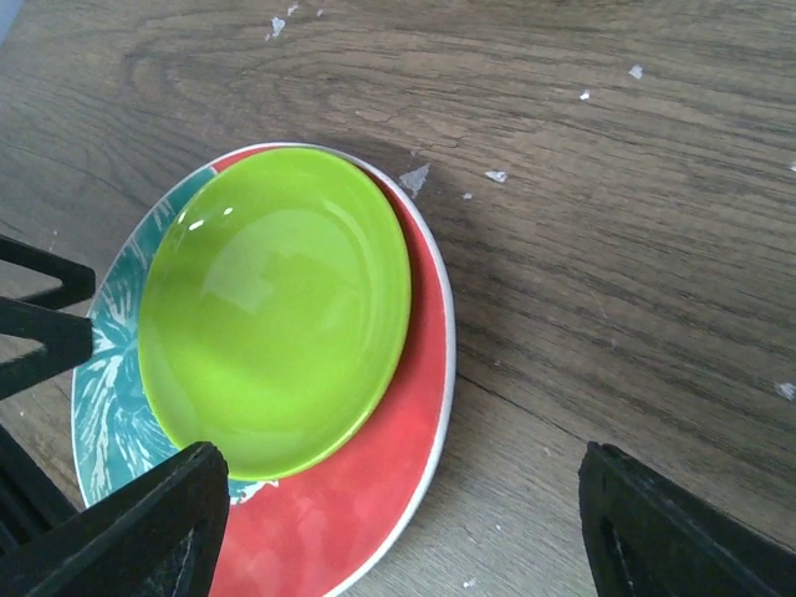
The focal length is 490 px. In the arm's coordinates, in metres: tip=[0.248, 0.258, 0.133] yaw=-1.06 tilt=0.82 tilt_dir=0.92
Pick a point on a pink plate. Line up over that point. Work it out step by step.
Pink plate: at (311, 534)
Spot straight below the gripper: (515, 459)
Offset right in the picture ≈ -0.079 m
Offset up in the picture ≈ -0.030 m
Picture right, in the arm's axes = (cos(yaw), sin(yaw)) = (cos(-1.06), sin(-1.06)) = (0.489, -0.872)
Picture up, in the arm's axes = (-sin(yaw), cos(yaw)) = (0.872, 0.489)
Move = offset right × picture right + offset up × picture up = -0.079 × (0.489, -0.872) + (-0.030) × (0.872, 0.489) = (-0.065, 0.054) m
Goal = tip + move = (0.248, 0.258) + (-0.065, 0.054) = (0.183, 0.312) m
Length of the move = √((-0.065)² + 0.054²) = 0.085 m
Lined up before the move (within 0.02 m)? 0.085 ≥ 0.02, so no
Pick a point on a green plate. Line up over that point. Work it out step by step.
Green plate: at (275, 317)
Spot straight below the gripper: (515, 459)
Offset right in the picture ≈ -0.104 m
Offset up in the picture ≈ 0.063 m
Picture right, in the arm's axes = (cos(yaw), sin(yaw)) = (cos(-1.06), sin(-1.06)) = (0.489, -0.872)
Picture up, in the arm's axes = (-sin(yaw), cos(yaw)) = (0.872, 0.489)
Move = offset right × picture right + offset up × picture up = -0.104 × (0.489, -0.872) + 0.063 × (0.872, 0.489) = (0.004, 0.121) m
Goal = tip + move = (0.248, 0.258) + (0.004, 0.121) = (0.252, 0.379) m
Length of the move = √(0.004² + 0.121²) = 0.121 m
Lined up before the move (within 0.02 m)? 0.121 ≥ 0.02, so no
